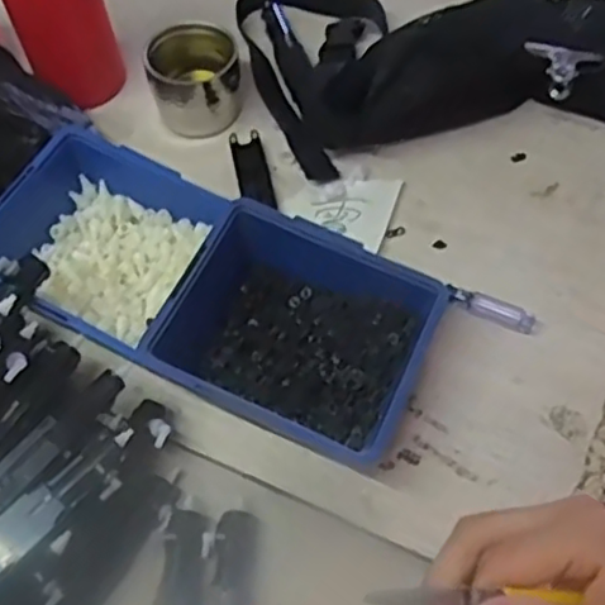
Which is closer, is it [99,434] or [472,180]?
[99,434]

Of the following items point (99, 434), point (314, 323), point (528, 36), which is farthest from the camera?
point (528, 36)

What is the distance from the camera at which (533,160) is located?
1.773 feet

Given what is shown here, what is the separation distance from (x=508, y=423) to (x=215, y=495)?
17.1cm

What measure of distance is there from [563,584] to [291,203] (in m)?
0.332

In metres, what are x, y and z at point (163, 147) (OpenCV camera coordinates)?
(-0.101, -0.113, 0.576)

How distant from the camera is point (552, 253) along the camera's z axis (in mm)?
504

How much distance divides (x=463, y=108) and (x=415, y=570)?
1.036ft

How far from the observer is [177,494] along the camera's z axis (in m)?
0.437

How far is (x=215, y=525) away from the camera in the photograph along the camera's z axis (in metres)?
0.417

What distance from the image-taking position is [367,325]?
45.7 cm

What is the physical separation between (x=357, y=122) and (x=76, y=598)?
34.4 centimetres

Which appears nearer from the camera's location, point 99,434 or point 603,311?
point 99,434

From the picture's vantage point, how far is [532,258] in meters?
0.503

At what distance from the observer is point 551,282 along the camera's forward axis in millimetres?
494

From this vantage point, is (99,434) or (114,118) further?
(114,118)

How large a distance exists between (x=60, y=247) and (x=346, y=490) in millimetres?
237

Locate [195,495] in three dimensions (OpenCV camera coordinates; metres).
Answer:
(-0.060, 0.109, 0.437)

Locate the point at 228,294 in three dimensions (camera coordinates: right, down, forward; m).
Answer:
(-0.045, -0.005, 0.476)

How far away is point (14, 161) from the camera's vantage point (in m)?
0.488

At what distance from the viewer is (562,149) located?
54.0 centimetres

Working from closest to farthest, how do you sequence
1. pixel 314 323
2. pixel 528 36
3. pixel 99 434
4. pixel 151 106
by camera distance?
pixel 99 434 → pixel 314 323 → pixel 528 36 → pixel 151 106

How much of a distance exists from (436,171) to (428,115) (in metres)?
0.042
